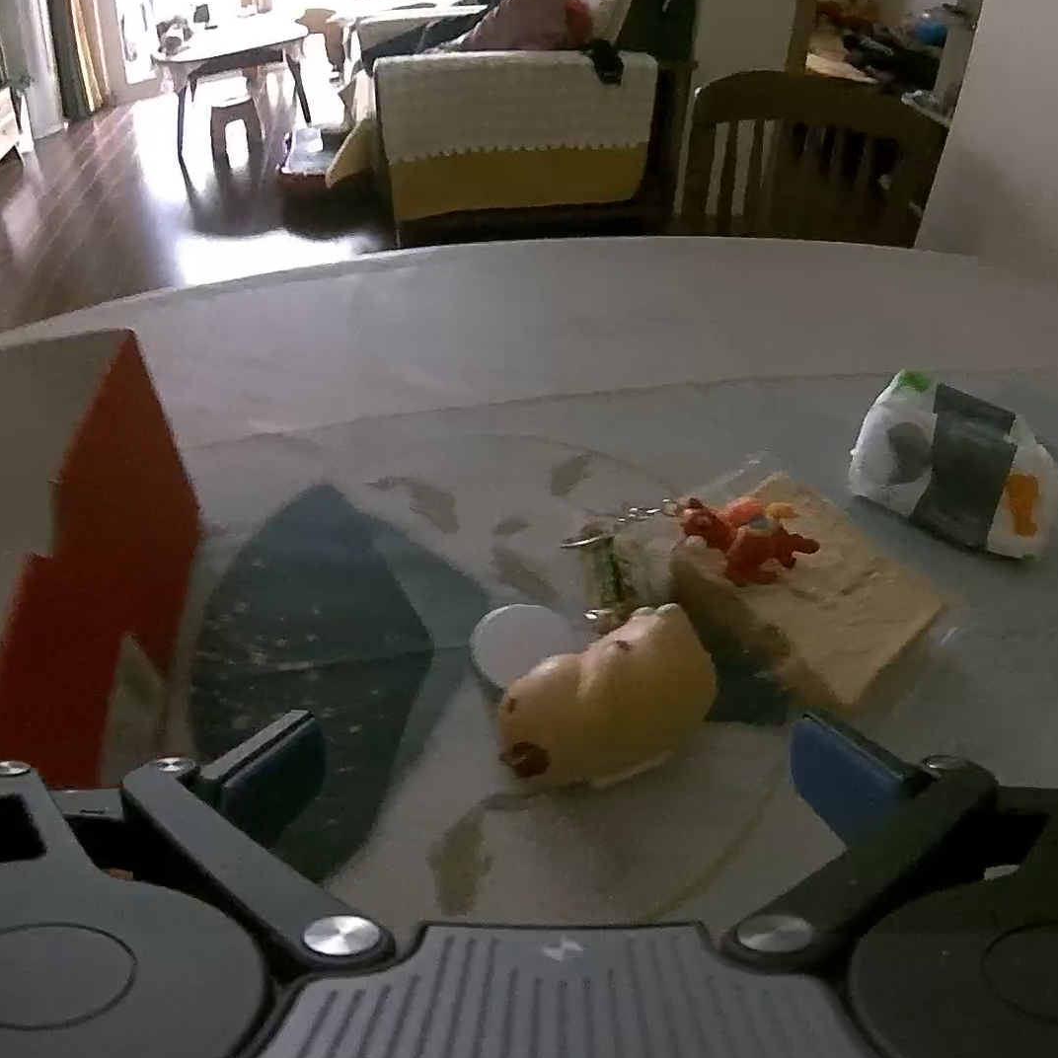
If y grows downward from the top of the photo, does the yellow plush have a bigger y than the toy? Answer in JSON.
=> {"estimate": "yes"}
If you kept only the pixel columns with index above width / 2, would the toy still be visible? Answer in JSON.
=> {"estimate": "yes"}
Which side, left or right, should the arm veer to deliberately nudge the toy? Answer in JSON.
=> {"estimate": "right"}
